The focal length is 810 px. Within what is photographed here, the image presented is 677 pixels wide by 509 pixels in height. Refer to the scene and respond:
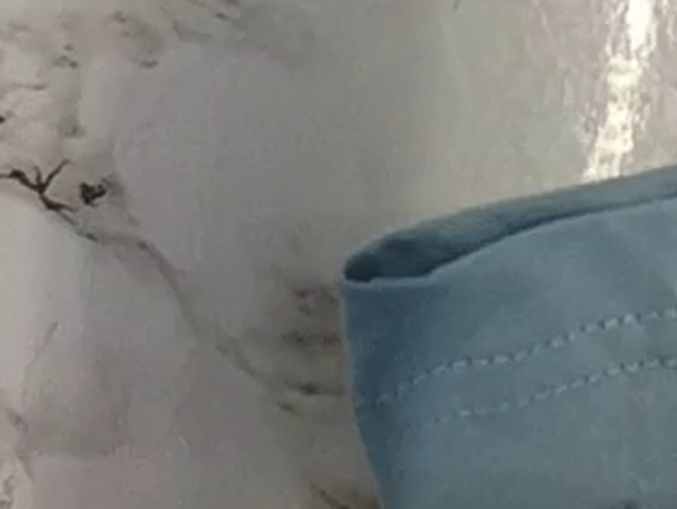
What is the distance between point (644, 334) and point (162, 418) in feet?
0.213

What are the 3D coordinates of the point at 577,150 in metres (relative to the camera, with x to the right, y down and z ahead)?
(0.029, -0.012, 0.094)

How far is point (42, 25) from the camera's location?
4.01 inches

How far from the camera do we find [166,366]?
108 millimetres

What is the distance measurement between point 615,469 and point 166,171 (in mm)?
69

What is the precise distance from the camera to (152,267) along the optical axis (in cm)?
10.5

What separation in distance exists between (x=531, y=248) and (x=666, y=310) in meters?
0.019

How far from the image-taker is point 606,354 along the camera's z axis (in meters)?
0.097

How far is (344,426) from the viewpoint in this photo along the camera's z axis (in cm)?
10.5

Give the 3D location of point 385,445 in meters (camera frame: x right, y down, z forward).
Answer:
(0.006, 0.025, 0.105)

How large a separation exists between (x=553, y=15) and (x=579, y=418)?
5.1cm

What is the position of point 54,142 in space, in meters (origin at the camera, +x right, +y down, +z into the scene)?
(-0.039, -0.014, 0.104)

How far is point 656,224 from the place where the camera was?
3.68 inches

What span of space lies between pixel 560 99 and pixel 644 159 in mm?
13

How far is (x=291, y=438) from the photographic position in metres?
0.107

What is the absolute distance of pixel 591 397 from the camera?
0.323 ft

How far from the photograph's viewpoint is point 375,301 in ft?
0.331

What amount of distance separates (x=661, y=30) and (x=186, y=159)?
0.062 metres
